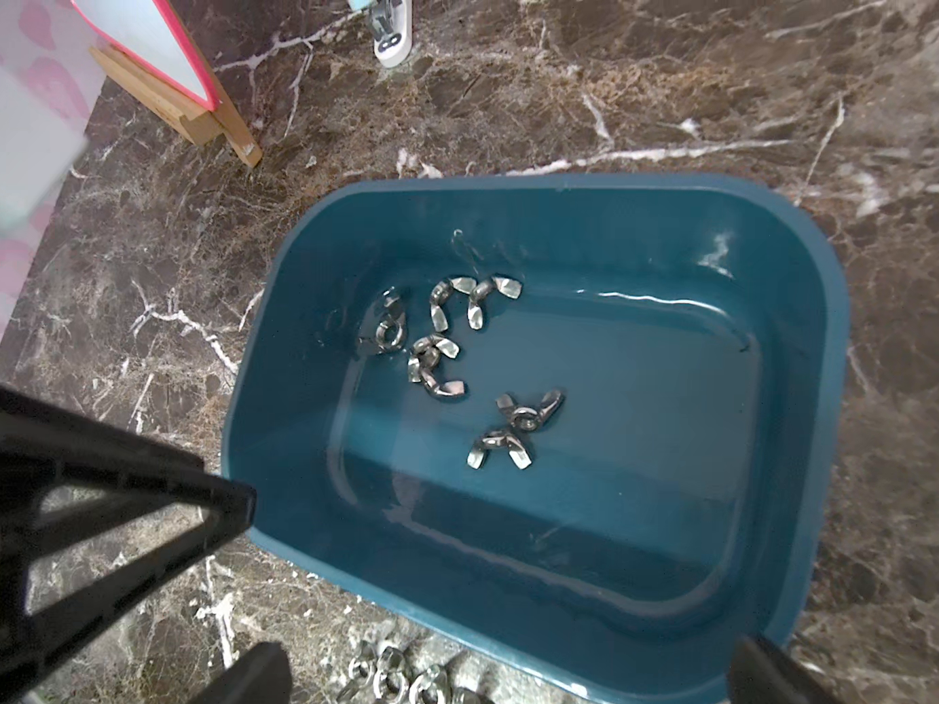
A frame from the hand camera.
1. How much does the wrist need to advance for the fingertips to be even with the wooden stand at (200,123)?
0.304 meters
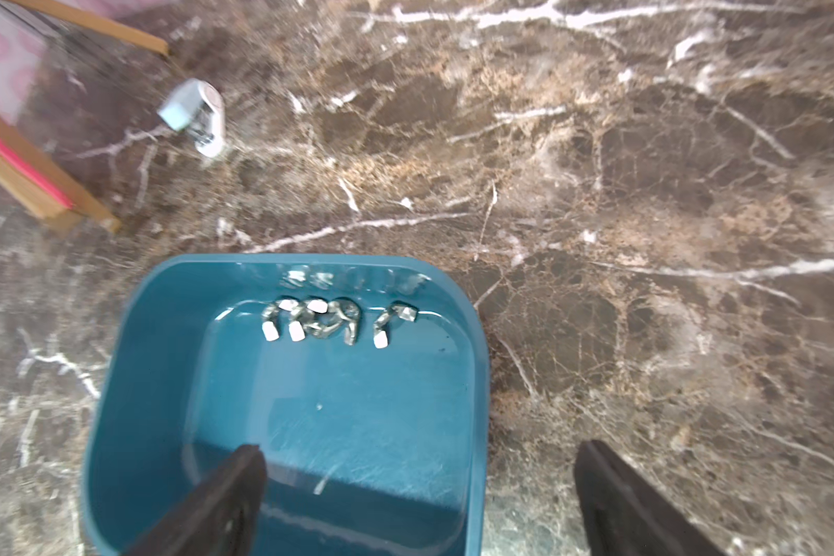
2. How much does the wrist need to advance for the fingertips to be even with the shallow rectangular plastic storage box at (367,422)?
0.099 meters
